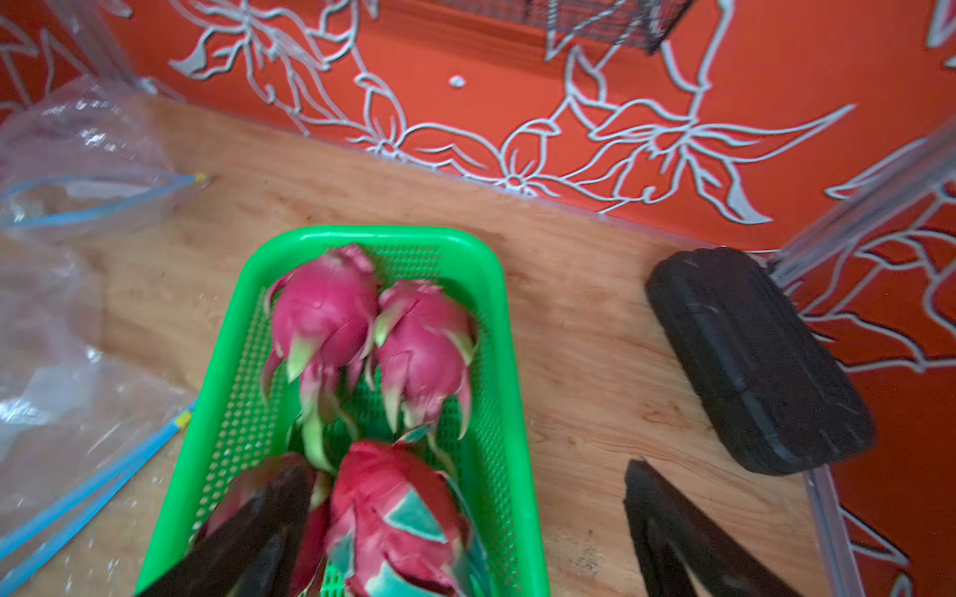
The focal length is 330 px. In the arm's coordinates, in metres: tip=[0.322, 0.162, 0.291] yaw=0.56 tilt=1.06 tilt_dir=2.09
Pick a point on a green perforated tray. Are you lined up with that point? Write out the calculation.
Green perforated tray: at (361, 233)
Where the gripper would land if lowered straight down: (451, 515)
Gap right in the picture: about -0.110 m
Gap up in the picture: about 0.250 m
Picture right, in the arm's axes = (cos(yaw), sin(yaw)) = (cos(0.56), sin(0.56)) = (0.847, 0.531)
Picture up, in the arm's axes = (-sin(yaw), cos(yaw)) = (-0.531, 0.847)
Move = gap right * picture right + gap up * picture up = -0.110 * (0.847, 0.531) + 0.250 * (-0.531, 0.847) = (-0.226, 0.153) m
Goal = tip + move = (0.322, 0.162) + (-0.226, 0.153) = (0.096, 0.315) m
Length of the move = sqrt((-0.226)^2 + 0.153^2) = 0.273 m
Lined up (within 0.02 m)? 0.273 >= 0.02, so no
